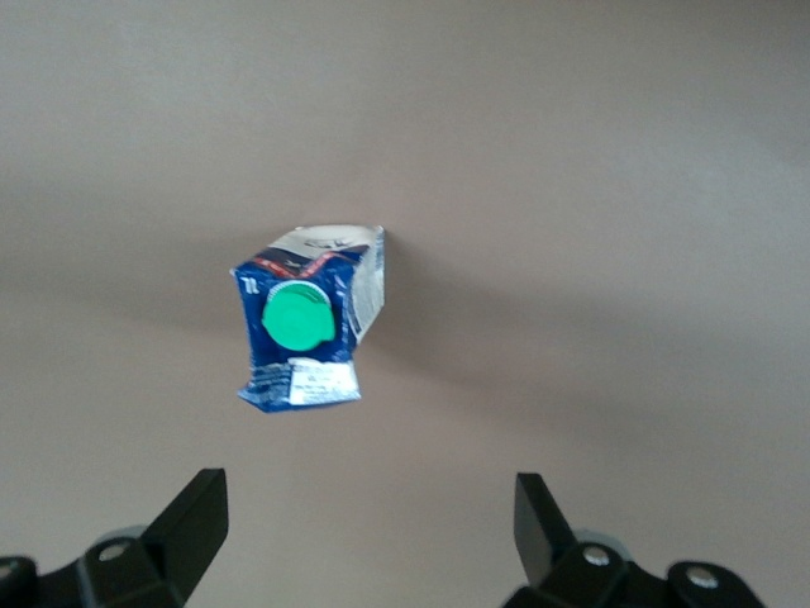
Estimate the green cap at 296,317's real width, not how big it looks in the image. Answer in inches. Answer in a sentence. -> The physical width of the green cap at 296,317 comes out to 1.3 inches.
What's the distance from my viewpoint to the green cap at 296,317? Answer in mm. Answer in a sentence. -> Along the camera's viewing axis, the green cap at 296,317 is 237 millimetres out.
